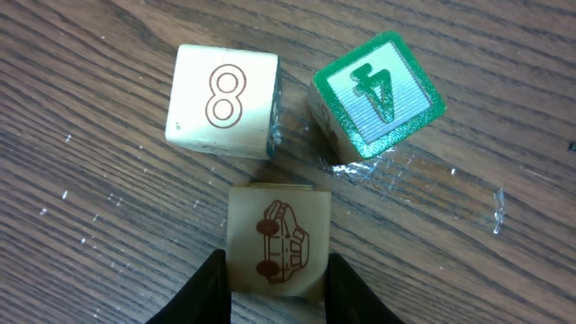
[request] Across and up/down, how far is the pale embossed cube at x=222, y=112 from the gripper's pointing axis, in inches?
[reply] left by 0.7 inches, up by 1.9 inches
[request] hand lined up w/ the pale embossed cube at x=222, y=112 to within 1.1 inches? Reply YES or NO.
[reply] NO
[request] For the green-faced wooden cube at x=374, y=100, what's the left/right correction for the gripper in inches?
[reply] right by 1.0 inches
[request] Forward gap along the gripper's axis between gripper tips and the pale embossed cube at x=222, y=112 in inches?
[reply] 0.4 inches
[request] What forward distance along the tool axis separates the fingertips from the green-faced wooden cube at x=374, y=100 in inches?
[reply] 0.5 inches
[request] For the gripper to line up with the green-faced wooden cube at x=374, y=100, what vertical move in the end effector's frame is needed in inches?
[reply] up by 2.0 inches
